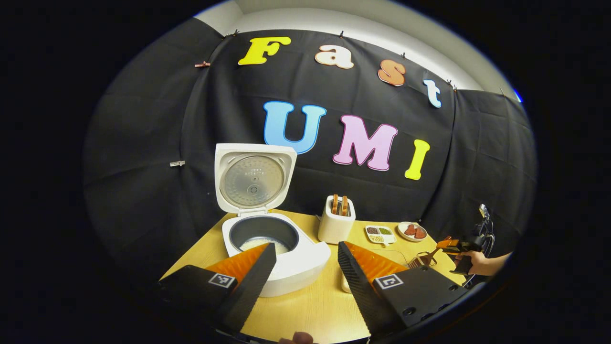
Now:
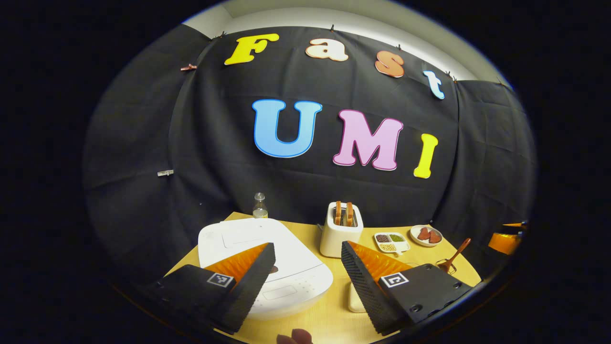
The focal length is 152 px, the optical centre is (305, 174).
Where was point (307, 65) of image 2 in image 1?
[315, 71]
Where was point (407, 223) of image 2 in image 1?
[396, 219]
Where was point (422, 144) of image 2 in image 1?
[414, 149]
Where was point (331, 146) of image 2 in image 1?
[332, 147]
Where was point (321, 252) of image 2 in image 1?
[318, 238]
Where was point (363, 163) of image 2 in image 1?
[359, 163]
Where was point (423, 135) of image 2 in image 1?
[416, 141]
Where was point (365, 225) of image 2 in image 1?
[358, 218]
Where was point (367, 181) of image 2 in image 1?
[362, 179]
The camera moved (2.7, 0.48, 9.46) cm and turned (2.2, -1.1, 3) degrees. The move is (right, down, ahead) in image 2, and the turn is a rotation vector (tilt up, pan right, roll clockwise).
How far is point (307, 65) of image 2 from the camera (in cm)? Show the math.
In image 1: (315, 71)
Lens distortion: too large to triangulate
Estimated depth ≈ 57.6 cm
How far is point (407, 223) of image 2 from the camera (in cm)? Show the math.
In image 1: (396, 219)
Lens distortion: too large to triangulate
Estimated depth ≈ 77.6 cm
